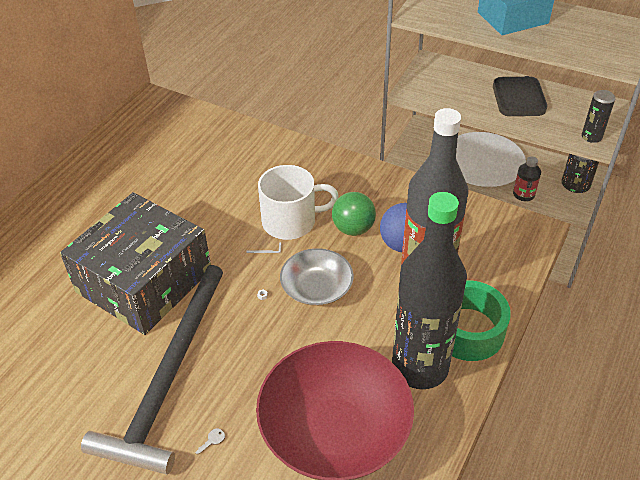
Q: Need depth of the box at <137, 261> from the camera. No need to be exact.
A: Around 41 in.
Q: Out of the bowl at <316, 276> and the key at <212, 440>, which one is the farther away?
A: The bowl lies farther out.
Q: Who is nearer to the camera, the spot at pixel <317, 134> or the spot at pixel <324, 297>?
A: Pretty sure it's the spot at pixel <324, 297>.
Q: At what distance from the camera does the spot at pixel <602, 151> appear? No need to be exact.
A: 77 in.
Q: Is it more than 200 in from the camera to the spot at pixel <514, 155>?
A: no
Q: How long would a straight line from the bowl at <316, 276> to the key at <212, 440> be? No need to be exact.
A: I'd say 11 in.
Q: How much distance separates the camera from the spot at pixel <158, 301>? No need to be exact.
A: It's about 41 in away.
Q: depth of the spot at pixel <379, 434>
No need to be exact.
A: Maybe 37 in.
